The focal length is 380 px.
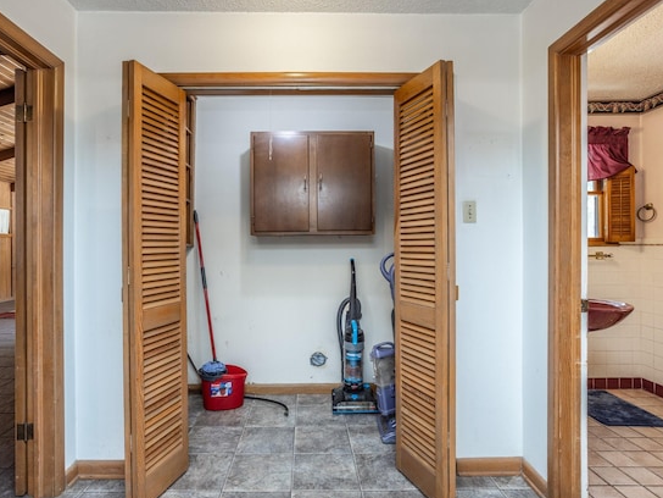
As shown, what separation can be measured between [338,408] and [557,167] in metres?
2.04

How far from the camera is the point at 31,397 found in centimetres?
171

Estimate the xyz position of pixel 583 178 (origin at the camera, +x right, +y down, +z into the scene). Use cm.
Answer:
(112, -31, 173)

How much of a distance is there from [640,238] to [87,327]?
4059 mm

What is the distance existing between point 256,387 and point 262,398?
15 cm

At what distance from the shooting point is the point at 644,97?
10.3 ft

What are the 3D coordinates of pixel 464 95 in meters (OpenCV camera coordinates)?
(0.69, -0.80, 2.00)

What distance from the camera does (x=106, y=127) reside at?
190cm

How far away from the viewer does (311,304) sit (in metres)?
3.11

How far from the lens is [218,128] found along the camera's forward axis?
3.05 metres

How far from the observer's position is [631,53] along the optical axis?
247cm

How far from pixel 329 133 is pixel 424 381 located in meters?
1.86

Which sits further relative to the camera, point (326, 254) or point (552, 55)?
point (326, 254)

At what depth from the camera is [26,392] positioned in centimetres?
171

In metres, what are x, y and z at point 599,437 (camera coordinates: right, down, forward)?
(1.69, 1.20, 2.48)

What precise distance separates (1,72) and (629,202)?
531cm

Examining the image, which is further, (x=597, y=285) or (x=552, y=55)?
(x=597, y=285)

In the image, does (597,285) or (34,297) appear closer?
(34,297)

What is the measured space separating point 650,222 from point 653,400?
139cm

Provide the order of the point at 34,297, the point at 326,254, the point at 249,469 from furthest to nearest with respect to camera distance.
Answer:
the point at 326,254
the point at 249,469
the point at 34,297

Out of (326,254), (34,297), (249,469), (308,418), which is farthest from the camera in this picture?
(326,254)

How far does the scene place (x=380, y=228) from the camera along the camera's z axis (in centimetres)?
313

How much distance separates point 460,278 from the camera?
2.02 meters
